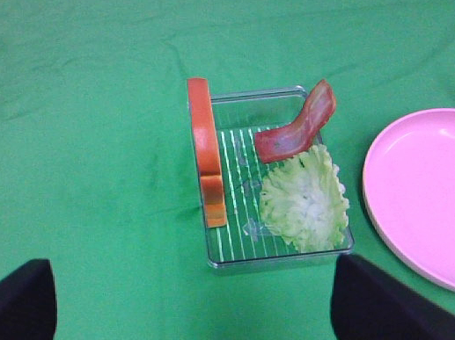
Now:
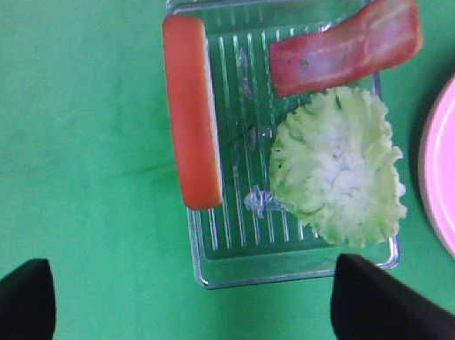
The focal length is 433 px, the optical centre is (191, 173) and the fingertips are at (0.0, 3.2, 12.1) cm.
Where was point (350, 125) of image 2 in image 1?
[310, 173]
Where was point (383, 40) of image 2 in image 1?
[317, 112]
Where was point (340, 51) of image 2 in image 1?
[298, 133]
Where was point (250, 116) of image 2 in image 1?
[244, 175]
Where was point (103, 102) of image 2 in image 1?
[144, 169]
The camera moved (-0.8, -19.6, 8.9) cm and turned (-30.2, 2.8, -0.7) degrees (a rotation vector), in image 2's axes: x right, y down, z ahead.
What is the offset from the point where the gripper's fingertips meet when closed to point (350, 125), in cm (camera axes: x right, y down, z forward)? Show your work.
Match in image 1: (310, 173)
Lens distortion: small
Without the rotation = (310, 173) rotated by (30.2, -2.8, 0.7) degrees = (305, -76)
Disparity in y = -76 − 125 = -201 px
Pixels from centre = -76 − 173 = -249 px
Depth = (focal length × move down − pixels from centre × move ahead) ÷ disparity = (433 × (-19.6) − (-249) × 8.9) ÷ (-201) = (-8486.8 − (-2216.1)) ÷ (-201) = -6270.7 ÷ (-201) = 31.2 cm
Right of the camera = (x − centre x) × depth ÷ focal length = (350 − 191) × 31.2 ÷ 433 = 11.5 cm
Down from the camera = (y − centre y) × depth ÷ focal length = (125 − 173) × 31.2 ÷ 433 = -3.5 cm
From the fingertips = (right, down, depth) − fingertips = (11.5, -3.5, 31.2) − (0.0, 3.2, 12.1) = (11.5, -6.7, 19.1) cm
Between the fingers? no
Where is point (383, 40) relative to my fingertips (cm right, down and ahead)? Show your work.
Match in image 1: (317, 112)
Lens distortion: small
Without the rotation = (317, 112) rotated by (30.2, -2.8, 0.7) degrees = (325, -162)
Disparity in y = -162 − 40 = -202 px
Pixels from centre = -162 − 173 = -335 px
Depth = (focal length × move down − pixels from centre × move ahead) ÷ disparity = (433 × (-19.6) − (-335) × 8.9) ÷ (-202) = (-8486.8 − (-2981.5)) ÷ (-202) = -5505.3 ÷ (-202) = 27.3 cm
Right of the camera ≈ 11.9 cm
Down from the camera ≈ -8.3 cm
From the fingertips = (right, down, depth) − fingertips = (11.9, -8.3, 27.3) − (0.0, 3.2, 12.1) = (11.9, -11.5, 15.2) cm
Between the fingers? no
